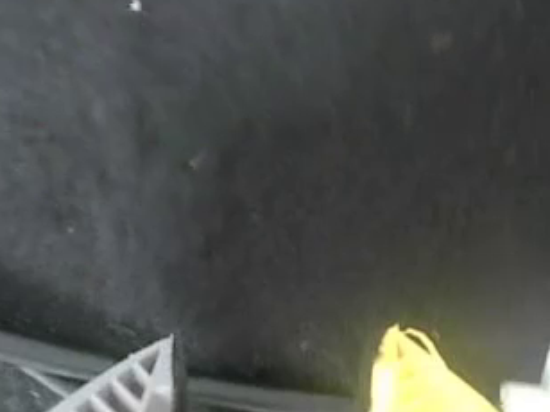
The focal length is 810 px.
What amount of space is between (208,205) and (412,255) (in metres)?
0.033

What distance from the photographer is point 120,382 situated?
0.111 metres

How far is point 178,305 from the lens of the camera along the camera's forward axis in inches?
5.04

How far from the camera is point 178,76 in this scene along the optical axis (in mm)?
121

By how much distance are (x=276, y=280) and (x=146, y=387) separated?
2.8cm

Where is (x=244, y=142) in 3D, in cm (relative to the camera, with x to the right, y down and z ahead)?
(-0.5, -1.0, 12.3)

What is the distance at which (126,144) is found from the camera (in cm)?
12.3

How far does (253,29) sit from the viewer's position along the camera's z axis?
0.120m

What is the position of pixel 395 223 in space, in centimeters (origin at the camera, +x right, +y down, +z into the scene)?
(1.9, 0.3, 12.7)

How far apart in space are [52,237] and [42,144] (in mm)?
14

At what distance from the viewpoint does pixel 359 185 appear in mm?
125

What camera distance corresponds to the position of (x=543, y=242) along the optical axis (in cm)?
12.9

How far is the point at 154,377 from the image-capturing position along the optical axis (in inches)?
4.38

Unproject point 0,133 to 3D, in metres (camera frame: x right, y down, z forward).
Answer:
(-0.041, -0.011, 0.121)

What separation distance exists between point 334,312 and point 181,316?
2.4cm

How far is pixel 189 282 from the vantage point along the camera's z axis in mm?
127

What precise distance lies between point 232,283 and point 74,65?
41 mm

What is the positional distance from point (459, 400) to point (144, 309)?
5.0 cm
